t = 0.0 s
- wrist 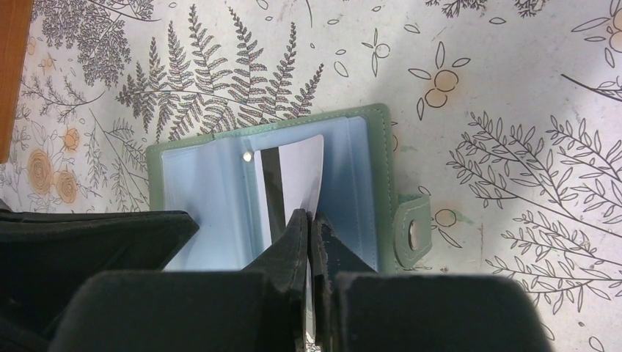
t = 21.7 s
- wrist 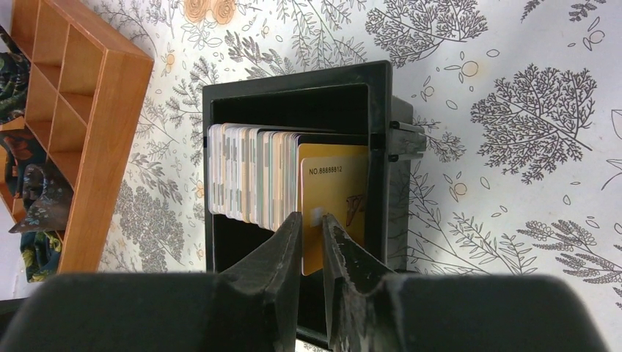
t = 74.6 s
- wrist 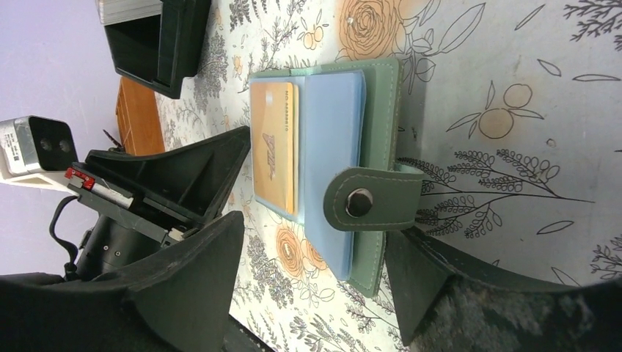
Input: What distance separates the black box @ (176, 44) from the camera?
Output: 29.2 centimeters
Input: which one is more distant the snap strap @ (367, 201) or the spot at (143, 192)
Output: the spot at (143, 192)
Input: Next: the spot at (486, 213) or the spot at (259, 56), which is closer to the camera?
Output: the spot at (486, 213)
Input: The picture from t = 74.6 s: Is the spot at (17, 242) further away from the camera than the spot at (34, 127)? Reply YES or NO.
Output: YES
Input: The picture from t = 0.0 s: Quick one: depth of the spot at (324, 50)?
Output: 15.5 centimeters
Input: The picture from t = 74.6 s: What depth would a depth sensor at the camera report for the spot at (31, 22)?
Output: 67.1 centimeters
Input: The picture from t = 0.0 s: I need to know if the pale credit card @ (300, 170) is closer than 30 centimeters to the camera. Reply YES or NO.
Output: YES
